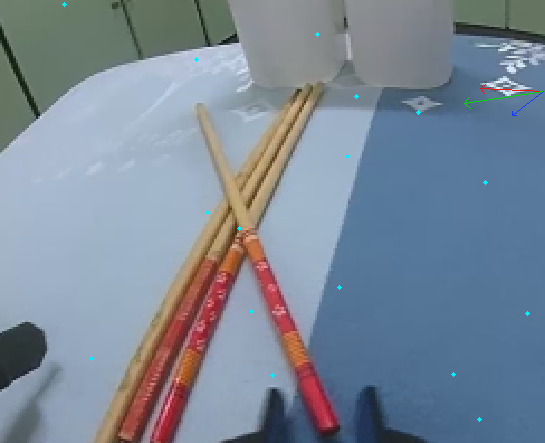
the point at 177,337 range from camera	149 millimeters
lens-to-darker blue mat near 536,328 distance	121 millimeters
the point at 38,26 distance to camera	1239 millimeters
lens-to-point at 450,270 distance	148 millimeters
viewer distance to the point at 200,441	120 millimeters
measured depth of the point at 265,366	136 millimeters
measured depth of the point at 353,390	122 millimeters
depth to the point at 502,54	288 millimeters
